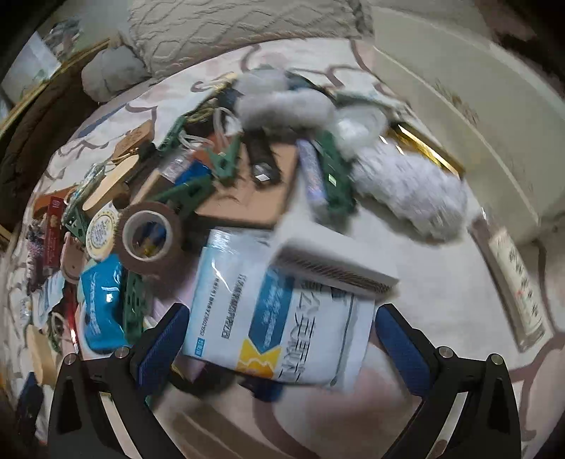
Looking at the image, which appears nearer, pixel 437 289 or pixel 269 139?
pixel 437 289

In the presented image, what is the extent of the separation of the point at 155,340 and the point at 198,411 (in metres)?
0.066

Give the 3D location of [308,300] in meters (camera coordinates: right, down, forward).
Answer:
(0.011, 0.027, 0.099)

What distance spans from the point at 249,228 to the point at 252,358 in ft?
0.248

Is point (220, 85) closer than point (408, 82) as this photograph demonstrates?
No

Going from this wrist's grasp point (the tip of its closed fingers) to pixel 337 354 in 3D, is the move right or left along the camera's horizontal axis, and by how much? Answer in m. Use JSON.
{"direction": "right", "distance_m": 0.025}

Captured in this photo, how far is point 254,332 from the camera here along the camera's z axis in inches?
3.64

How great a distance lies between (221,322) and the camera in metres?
0.093

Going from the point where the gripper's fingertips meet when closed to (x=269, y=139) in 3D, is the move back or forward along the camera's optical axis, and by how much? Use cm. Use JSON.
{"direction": "forward", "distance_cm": 2.7}

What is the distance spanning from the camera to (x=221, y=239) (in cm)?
10.5

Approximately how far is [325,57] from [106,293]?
384 millimetres

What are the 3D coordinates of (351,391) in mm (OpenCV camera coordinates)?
(34, 75, 88)

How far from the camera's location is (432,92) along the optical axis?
131 mm

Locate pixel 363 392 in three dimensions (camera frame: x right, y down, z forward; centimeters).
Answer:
(4.0, 7.6, 8.7)

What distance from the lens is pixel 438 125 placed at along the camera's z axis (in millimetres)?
147

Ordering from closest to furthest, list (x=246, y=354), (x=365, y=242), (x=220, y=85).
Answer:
(x=246, y=354), (x=365, y=242), (x=220, y=85)

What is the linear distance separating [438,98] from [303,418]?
10.31 inches

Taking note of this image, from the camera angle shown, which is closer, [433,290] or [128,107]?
[433,290]

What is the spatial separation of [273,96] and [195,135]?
102 millimetres

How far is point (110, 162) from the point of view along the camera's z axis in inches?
9.04

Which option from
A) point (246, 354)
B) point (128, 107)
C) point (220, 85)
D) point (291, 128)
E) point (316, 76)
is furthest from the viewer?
point (128, 107)

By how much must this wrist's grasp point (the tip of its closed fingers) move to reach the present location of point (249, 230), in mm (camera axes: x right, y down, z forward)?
(-22, -44, 1)

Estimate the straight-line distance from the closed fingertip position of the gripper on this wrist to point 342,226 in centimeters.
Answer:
5.8

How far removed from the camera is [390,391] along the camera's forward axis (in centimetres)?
8.3

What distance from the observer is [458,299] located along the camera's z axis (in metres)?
0.096

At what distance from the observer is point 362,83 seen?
21.5 cm

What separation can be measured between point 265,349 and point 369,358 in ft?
0.176
